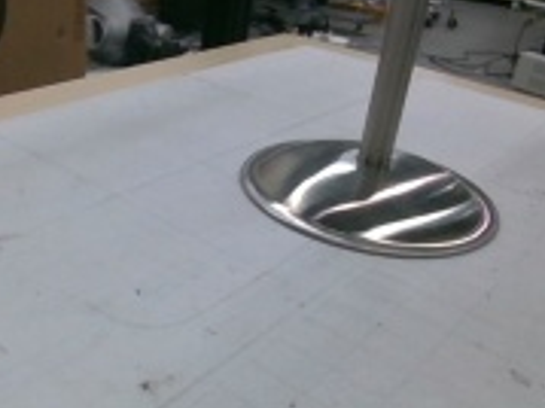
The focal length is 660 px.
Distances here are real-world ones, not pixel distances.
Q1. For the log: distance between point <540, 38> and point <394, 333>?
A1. 421 cm.

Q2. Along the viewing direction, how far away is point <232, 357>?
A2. 25 cm.

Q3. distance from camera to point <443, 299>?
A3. 31 cm.

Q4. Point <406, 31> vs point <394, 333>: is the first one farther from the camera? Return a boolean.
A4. True

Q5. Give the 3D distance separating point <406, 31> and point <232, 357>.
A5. 20 cm.

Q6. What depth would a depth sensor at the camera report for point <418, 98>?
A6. 60 cm.

